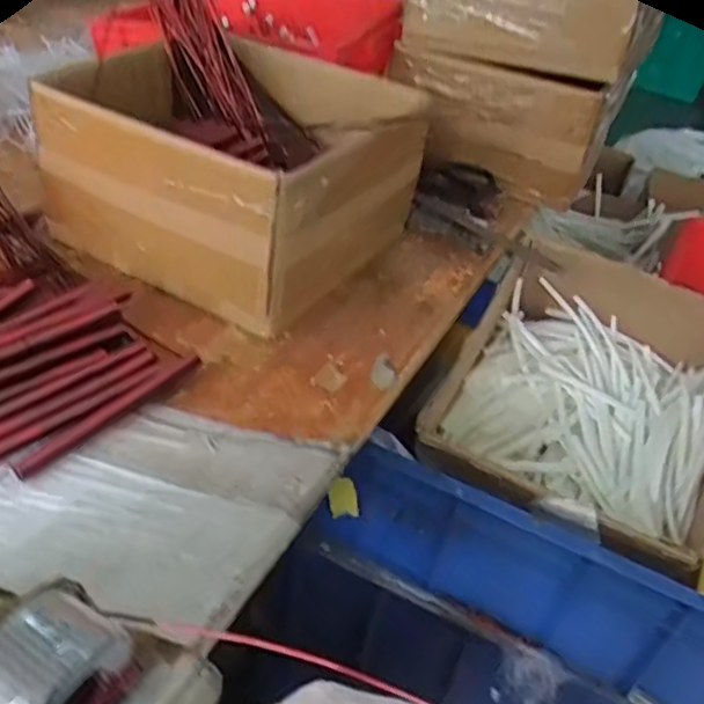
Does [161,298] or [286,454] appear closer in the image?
[286,454]

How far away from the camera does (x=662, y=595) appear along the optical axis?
0.670 m

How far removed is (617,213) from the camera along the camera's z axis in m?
1.601

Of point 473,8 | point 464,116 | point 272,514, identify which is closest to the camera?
point 272,514

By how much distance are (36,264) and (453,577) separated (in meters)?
0.568

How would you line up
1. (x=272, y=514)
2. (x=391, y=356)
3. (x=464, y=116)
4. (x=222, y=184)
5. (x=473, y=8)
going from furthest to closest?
(x=464, y=116) > (x=473, y=8) > (x=391, y=356) > (x=222, y=184) > (x=272, y=514)

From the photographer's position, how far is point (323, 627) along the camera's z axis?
1007mm

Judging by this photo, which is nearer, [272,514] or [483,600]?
[272,514]

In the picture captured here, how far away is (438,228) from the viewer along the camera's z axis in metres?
0.935

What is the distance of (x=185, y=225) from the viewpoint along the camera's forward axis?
27.02 inches

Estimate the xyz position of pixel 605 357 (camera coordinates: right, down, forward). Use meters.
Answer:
(0.329, 0.007, 0.931)

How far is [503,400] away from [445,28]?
1.648 feet

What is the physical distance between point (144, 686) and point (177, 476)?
0.276 m

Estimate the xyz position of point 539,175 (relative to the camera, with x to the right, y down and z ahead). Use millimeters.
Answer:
(264, -249, 1011)

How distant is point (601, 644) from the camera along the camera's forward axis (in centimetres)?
75.0

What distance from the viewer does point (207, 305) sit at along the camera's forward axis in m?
0.731

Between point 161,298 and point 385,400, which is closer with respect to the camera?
point 385,400

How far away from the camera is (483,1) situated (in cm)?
89.7

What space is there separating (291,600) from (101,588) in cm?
57.2

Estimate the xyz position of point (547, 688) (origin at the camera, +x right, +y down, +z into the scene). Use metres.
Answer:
(0.211, 0.363, 0.773)

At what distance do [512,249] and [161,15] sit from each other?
1.659 feet

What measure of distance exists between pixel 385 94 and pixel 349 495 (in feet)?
1.546

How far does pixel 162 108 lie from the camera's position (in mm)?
899
